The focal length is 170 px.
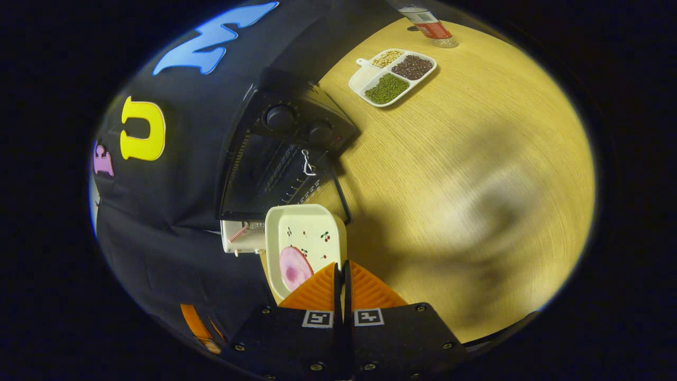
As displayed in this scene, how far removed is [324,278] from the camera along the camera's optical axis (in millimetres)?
111

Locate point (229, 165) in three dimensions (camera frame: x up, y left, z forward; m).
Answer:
(0.050, 0.174, 0.222)

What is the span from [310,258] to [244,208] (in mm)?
259

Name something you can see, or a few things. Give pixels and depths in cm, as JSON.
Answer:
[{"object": "white dish", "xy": [304, 241], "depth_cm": 19.3}]

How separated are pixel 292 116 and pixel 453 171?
0.676ft

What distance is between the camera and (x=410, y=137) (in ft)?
0.67

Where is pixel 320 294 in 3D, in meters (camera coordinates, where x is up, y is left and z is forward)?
(-0.073, 0.012, 0.090)

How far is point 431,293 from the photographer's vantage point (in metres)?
0.15

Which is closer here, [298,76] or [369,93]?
[369,93]

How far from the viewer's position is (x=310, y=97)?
0.677 ft

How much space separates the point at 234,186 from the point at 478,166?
0.38 meters

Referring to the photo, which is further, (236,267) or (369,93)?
(236,267)

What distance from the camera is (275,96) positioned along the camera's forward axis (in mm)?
157

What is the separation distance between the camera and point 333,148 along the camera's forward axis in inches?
11.00

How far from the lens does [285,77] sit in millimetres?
233

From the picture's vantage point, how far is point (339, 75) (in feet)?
1.10

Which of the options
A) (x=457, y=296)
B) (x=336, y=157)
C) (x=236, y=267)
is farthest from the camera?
(x=236, y=267)

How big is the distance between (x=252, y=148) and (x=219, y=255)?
1.02 m
